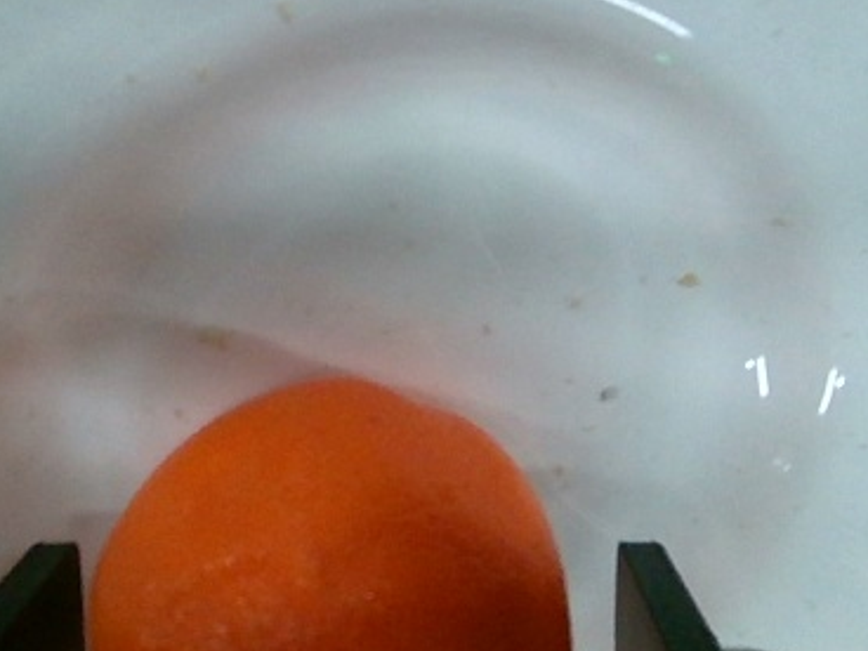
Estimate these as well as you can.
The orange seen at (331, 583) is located 40 mm from the end effector's fingertips.
